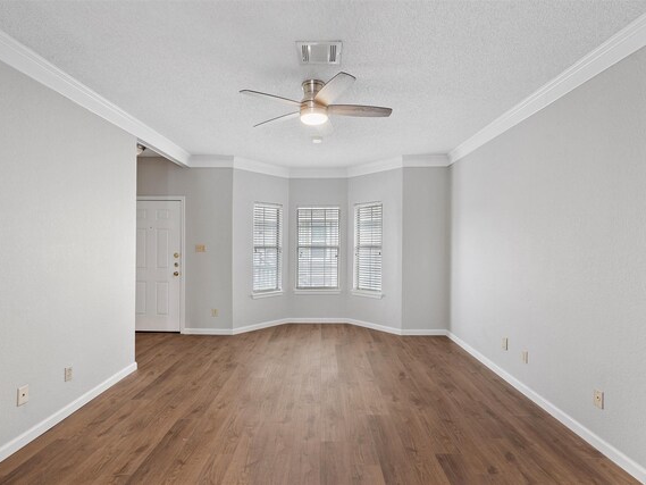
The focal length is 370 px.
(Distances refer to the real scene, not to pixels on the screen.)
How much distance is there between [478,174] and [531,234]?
1.36 metres

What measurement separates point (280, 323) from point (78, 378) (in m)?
3.41

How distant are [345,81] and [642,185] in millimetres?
1871

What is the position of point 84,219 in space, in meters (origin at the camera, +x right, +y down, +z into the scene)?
(-2.03, -0.19, 3.10)

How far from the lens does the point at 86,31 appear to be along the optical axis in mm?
2209

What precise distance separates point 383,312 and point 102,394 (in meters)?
3.86

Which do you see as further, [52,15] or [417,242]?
[417,242]

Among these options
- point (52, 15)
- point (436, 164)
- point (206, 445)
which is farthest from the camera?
point (436, 164)

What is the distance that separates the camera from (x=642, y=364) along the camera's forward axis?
7.08 ft

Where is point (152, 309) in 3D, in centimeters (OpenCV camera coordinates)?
(-258, 101, 552)

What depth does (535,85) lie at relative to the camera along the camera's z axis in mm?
2970

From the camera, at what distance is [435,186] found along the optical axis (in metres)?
5.47

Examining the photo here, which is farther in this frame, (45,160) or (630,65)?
(45,160)

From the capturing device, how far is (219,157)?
546 cm

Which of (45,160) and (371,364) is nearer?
(45,160)

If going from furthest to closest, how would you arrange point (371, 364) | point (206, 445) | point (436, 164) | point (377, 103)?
point (436, 164) > point (371, 364) > point (377, 103) > point (206, 445)

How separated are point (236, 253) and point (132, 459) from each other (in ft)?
11.4

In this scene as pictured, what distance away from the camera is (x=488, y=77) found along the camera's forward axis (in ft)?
9.29

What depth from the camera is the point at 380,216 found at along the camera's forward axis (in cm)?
588

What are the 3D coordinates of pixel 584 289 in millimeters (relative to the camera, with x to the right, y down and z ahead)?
(1848, 330, 2614)

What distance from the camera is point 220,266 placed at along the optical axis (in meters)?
5.48

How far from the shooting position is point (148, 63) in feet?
8.50

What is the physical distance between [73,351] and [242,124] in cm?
264
